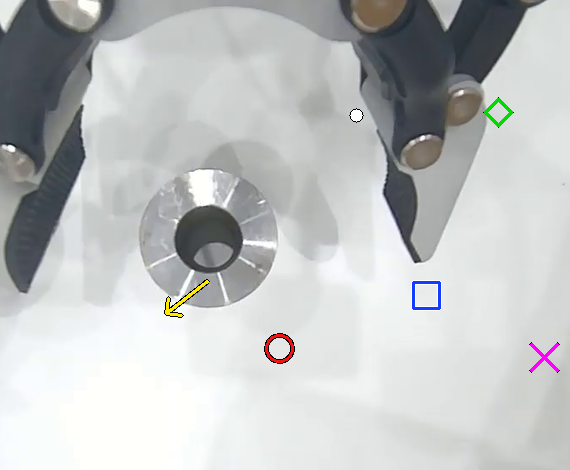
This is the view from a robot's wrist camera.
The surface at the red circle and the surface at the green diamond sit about 12.7 cm from each other.
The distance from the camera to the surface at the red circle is 16.5 cm.
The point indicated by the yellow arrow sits 15.8 cm from the camera.
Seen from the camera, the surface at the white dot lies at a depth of 17.9 cm.
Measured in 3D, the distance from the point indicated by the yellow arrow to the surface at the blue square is 10.4 cm.
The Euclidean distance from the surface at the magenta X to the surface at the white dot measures 12.6 cm.
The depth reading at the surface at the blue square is 17.6 cm.
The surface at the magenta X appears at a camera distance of 18.3 cm.
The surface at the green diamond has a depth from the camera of 18.8 cm.
